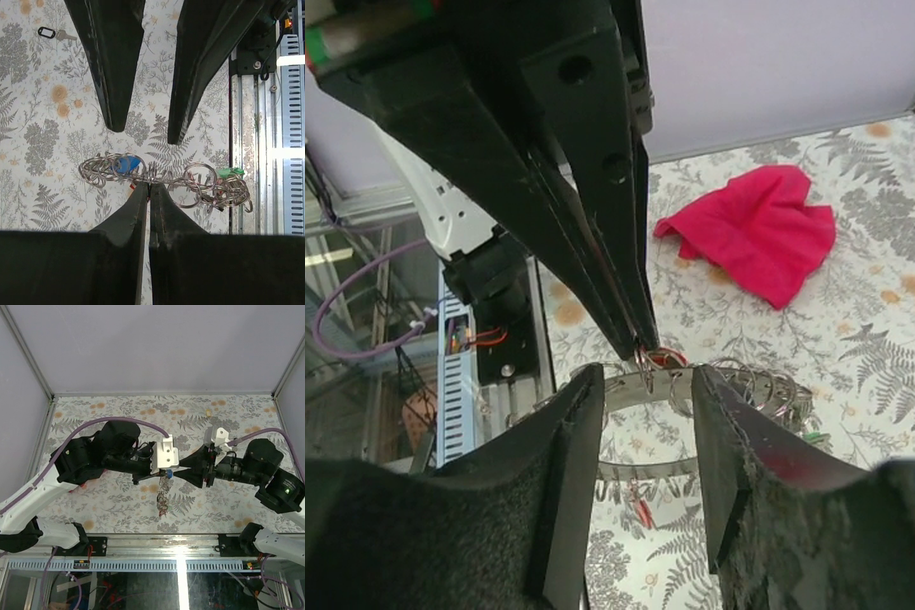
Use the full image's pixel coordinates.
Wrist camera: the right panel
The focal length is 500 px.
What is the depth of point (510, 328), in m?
0.603
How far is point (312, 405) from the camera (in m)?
0.664
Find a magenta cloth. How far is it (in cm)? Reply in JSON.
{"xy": [755, 233], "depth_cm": 63.9}
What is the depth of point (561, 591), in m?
0.081
